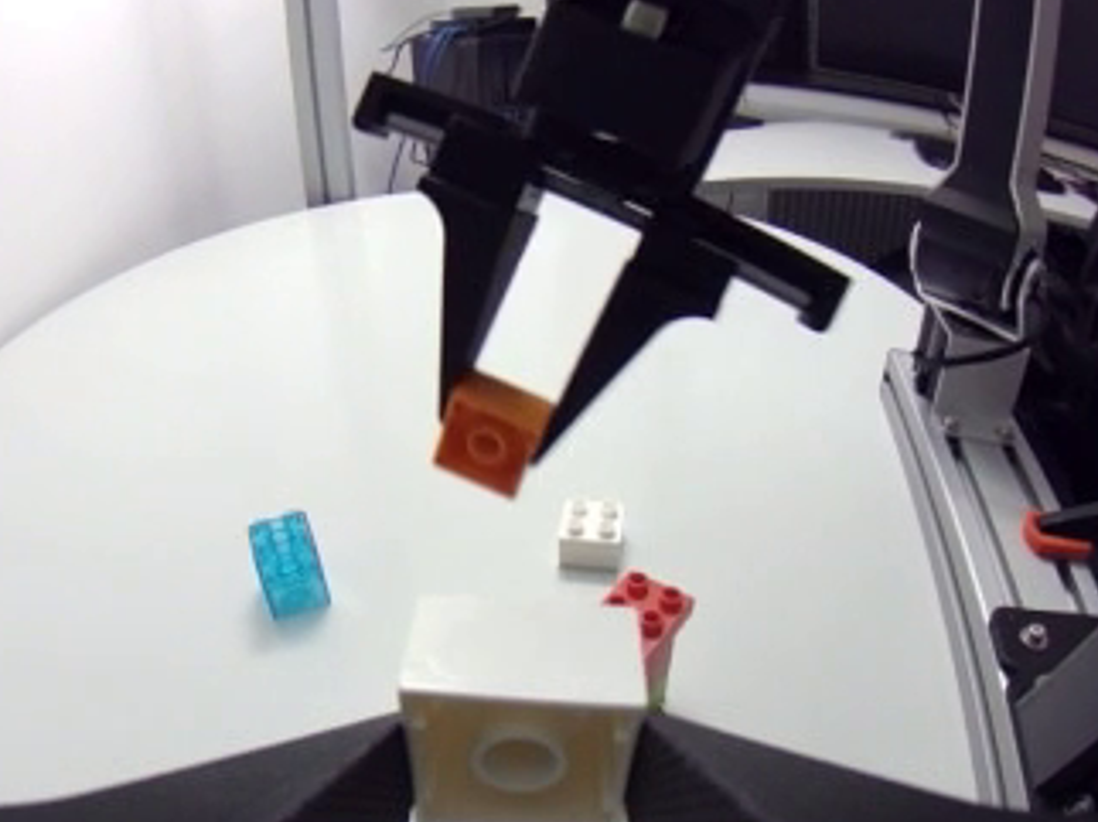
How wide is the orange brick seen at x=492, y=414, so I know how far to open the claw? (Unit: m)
0.031 meters
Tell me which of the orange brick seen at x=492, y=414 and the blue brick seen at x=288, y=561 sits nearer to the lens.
The orange brick
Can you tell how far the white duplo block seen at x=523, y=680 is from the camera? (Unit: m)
0.099 meters
